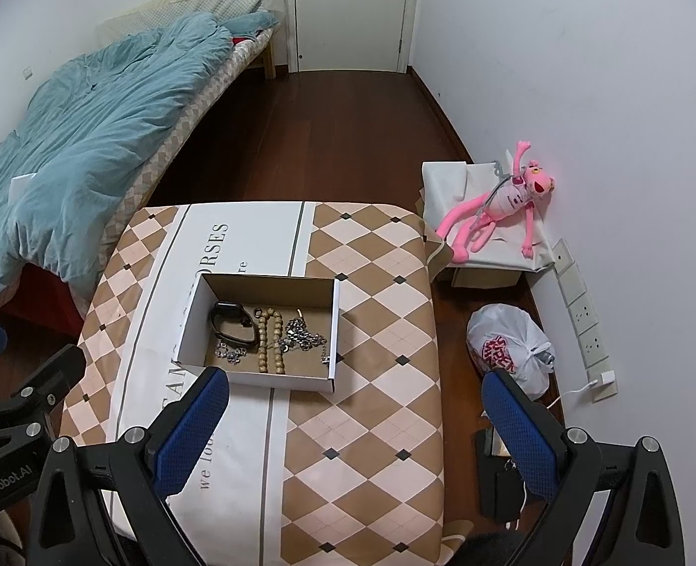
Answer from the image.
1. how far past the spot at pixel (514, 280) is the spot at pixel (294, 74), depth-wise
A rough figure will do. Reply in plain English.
The distance from the camera to the spot at pixel (294, 74) exceeds that to the spot at pixel (514, 280) by 112 cm.
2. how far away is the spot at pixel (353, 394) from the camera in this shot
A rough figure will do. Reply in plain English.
The camera sees the spot at pixel (353, 394) at a depth of 35 cm.
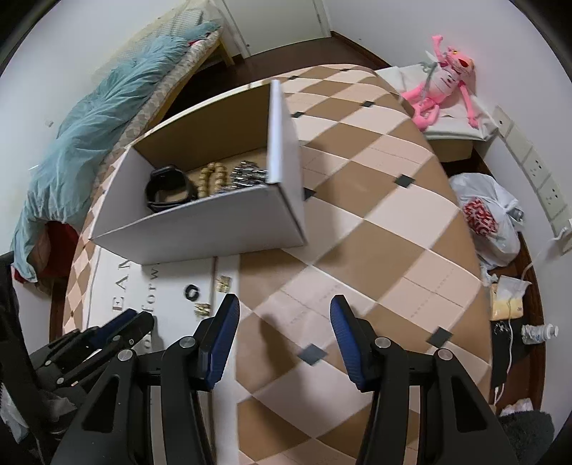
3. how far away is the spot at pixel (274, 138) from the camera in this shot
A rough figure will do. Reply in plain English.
The camera sees the spot at pixel (274, 138) at a depth of 11 cm.
